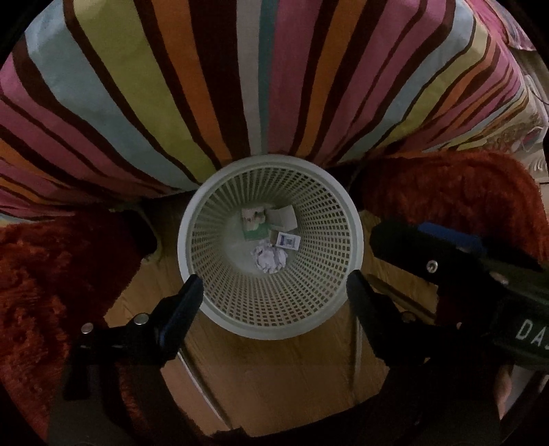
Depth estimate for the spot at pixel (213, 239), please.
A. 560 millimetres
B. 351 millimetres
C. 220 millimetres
B
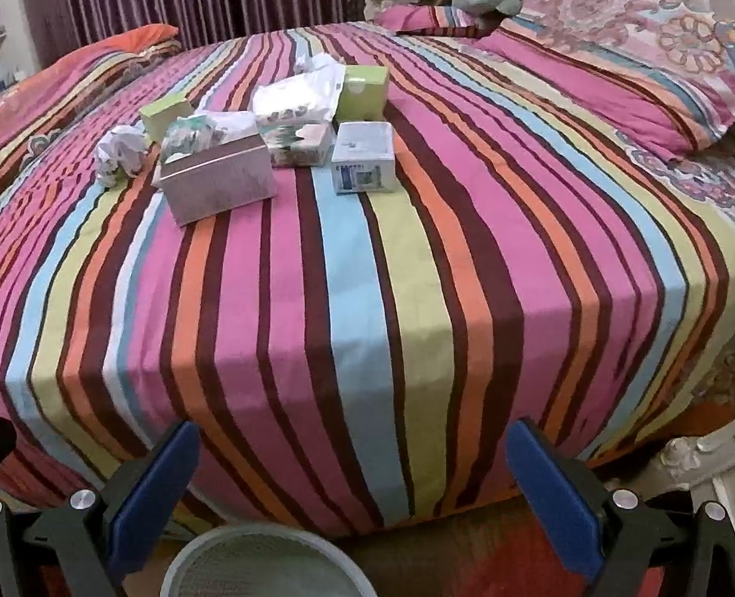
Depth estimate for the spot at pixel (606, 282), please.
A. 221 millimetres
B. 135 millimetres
A
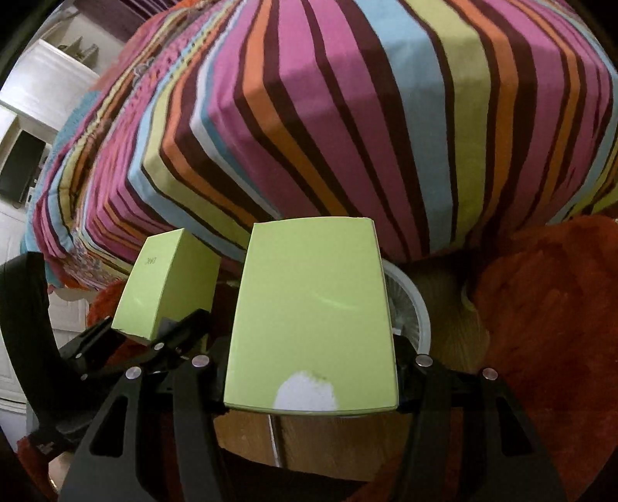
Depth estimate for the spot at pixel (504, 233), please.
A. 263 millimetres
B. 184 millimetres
A
